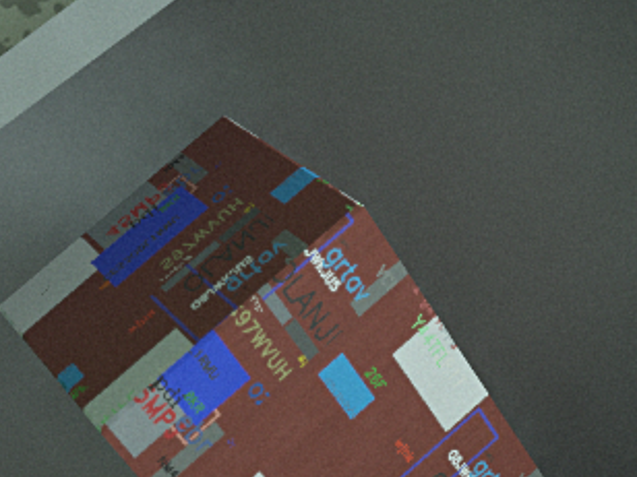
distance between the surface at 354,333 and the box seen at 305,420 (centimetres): 2.1
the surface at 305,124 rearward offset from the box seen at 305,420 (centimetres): 9.6
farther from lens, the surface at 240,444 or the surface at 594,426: surface at 594,426
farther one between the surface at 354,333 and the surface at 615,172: surface at 615,172
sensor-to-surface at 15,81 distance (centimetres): 32.7
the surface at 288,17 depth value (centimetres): 44.7
